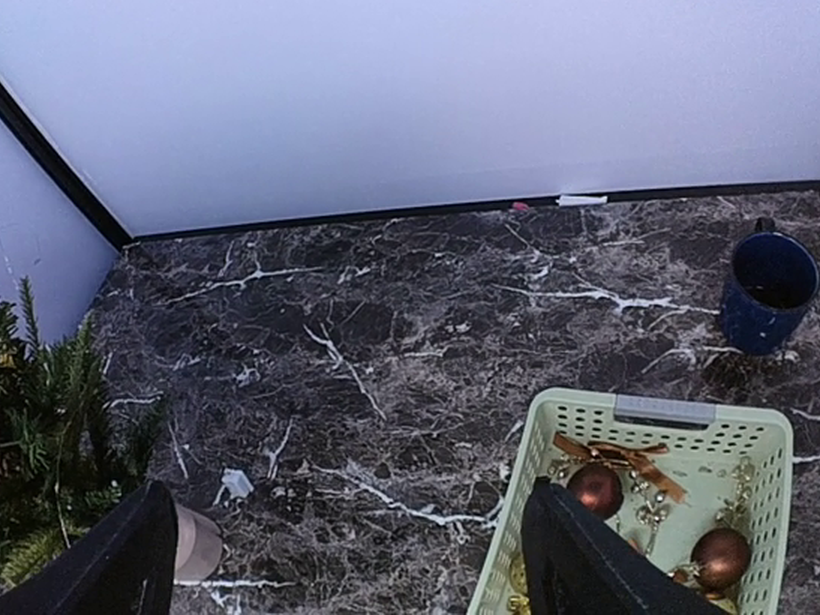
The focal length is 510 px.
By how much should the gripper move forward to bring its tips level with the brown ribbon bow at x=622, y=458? Approximately 199 mm.
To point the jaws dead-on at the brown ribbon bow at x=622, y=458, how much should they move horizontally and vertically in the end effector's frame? Right 232 mm; down 226 mm.
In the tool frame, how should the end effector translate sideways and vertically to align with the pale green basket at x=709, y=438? Right 283 mm; down 178 mm.
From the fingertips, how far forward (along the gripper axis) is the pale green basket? Approximately 163 mm.
